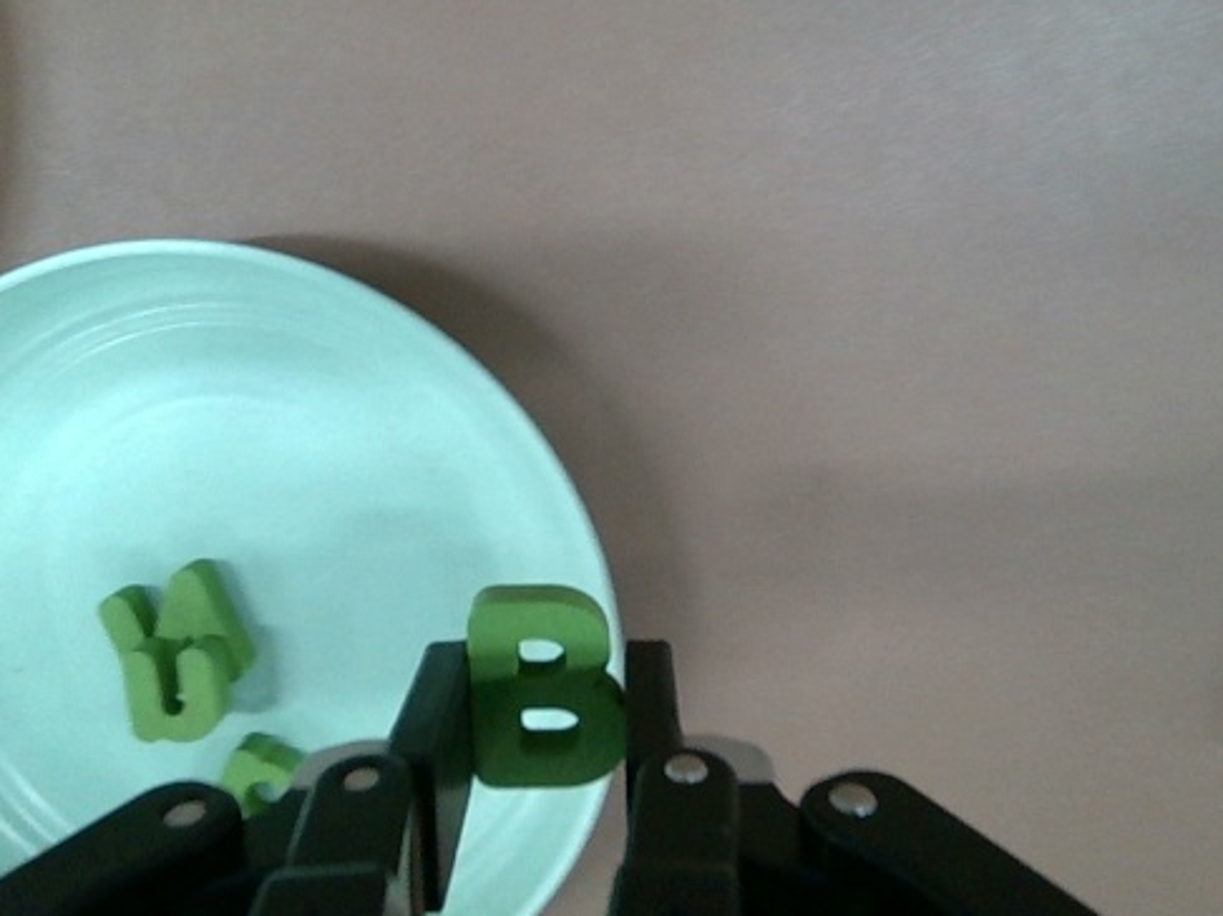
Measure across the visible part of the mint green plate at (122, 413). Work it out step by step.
Real size ~ 13.1 cm
Edge pixels: (57, 257), (243, 733)
Size in pixels = sqrt((243 - 57)**2 + (733 - 257)**2) = 511 px
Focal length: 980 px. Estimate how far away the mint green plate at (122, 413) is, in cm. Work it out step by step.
Distance = focal length * real size / size in pixels = 980 * 13.1 / 511 = 25.1 cm
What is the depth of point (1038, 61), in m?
0.223
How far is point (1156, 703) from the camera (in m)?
0.243
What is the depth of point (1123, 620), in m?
0.240
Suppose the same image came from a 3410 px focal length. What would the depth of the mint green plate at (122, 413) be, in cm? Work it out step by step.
Distance = focal length * real size / size in pixels = 3410 * 13.1 / 511 = 87.4 cm
